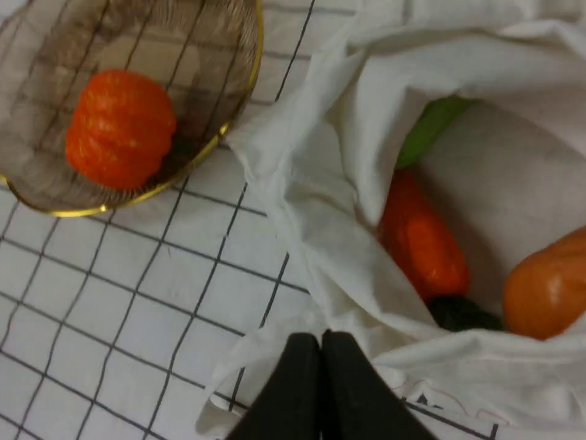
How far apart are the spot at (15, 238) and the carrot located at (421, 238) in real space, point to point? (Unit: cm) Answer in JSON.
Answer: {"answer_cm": 34.2}
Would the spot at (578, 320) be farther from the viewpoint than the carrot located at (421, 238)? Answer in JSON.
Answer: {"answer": false}
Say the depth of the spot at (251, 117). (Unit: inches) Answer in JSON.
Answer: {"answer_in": 16.2}
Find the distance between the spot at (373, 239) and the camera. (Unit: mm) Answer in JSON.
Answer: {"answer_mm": 289}
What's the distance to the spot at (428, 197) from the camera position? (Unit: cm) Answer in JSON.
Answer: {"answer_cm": 34.2}
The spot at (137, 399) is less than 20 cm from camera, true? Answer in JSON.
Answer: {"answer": false}
